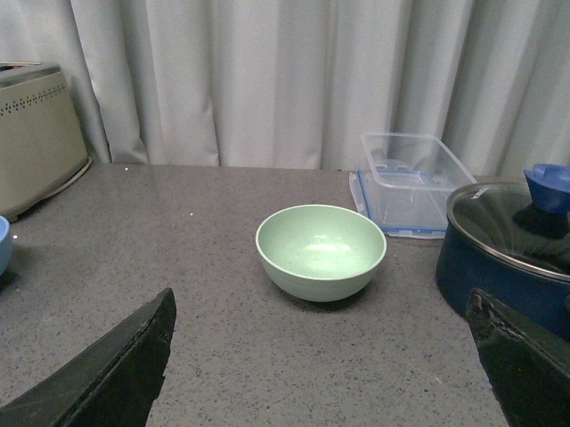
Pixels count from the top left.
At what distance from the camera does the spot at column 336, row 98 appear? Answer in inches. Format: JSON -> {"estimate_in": 24.5}
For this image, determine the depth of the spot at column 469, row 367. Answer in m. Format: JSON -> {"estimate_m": 0.303}
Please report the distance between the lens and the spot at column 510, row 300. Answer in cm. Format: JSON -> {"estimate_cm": 30.1}
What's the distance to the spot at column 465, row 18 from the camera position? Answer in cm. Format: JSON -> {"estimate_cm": 53.6}
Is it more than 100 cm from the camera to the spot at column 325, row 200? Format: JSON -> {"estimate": false}
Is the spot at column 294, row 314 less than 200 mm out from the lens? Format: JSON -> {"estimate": false}
